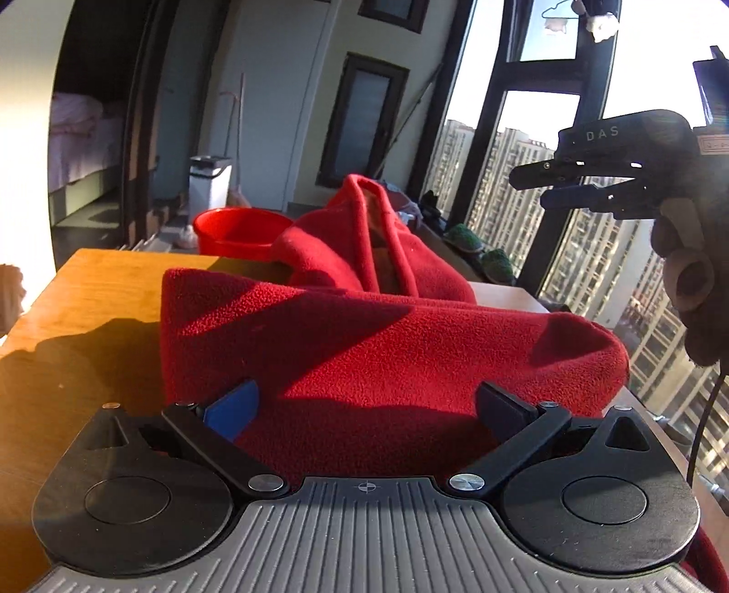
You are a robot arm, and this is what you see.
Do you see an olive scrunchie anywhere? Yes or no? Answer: no
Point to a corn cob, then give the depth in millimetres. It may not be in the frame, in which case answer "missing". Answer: missing
The surface at (512, 216) vs the wooden table seen at (99, 291): is the first one nearer the camera? Yes or no? It may not be in the frame, in which case answer "missing". Answer: no
